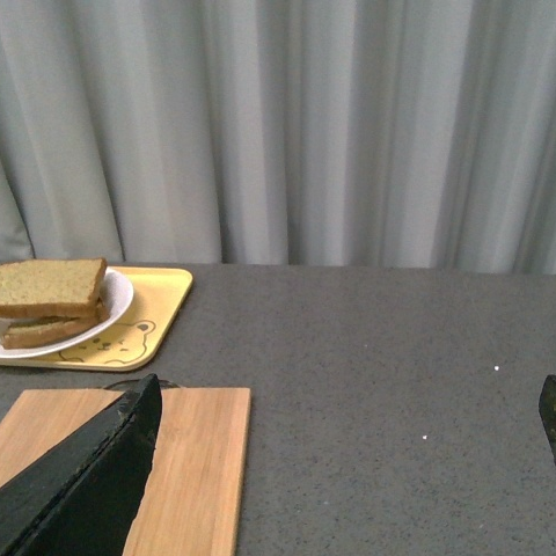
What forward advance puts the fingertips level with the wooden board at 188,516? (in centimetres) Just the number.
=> 13.9
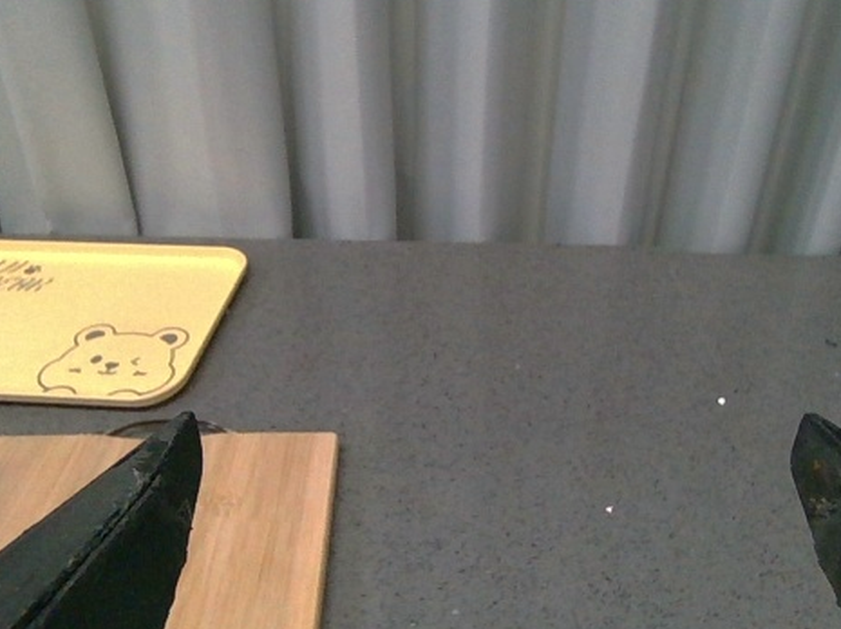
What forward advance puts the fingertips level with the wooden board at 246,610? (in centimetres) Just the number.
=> 15.4
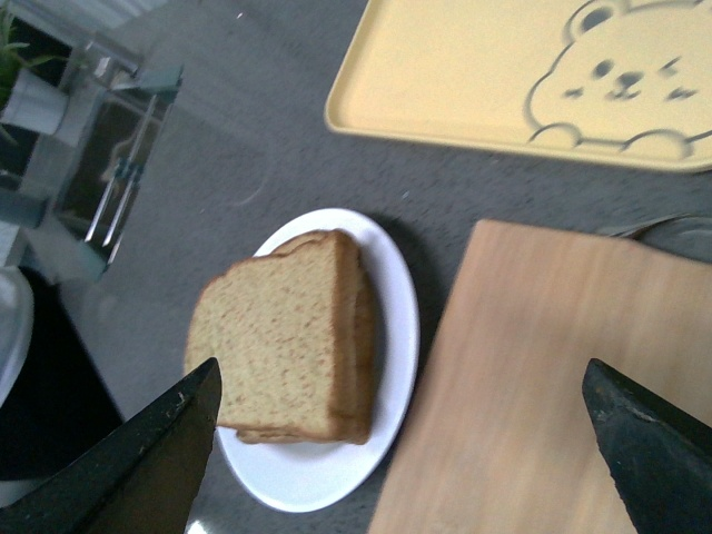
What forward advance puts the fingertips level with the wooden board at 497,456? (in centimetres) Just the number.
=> 5.9
